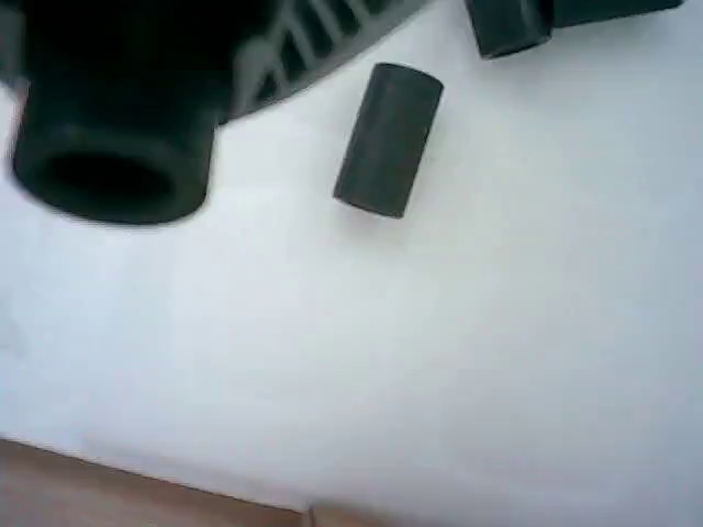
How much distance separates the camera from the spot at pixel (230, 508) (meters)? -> 0.268 m
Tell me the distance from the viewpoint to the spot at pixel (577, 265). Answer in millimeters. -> 296 mm
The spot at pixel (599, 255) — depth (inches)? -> 11.7 in
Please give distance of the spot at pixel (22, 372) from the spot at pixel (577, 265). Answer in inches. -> 12.5 in
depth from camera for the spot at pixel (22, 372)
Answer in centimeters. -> 27.0 cm
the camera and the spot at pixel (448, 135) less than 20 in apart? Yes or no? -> yes
